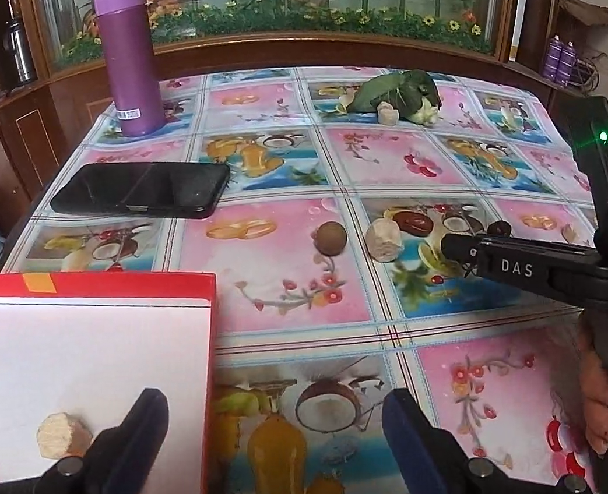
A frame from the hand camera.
What is the distance between the camera and point (x=231, y=130)?
A) 65.5 in B) 16.4 in C) 32.8 in
B)
What is the distance between the camera and point (x=149, y=45)?
A) 14.5 in B) 30.8 in
A)
What is the distance between the camera and point (x=454, y=426)?
A) 6.5 in B) 3.1 in C) 1.5 in D) 13.6 in
A)
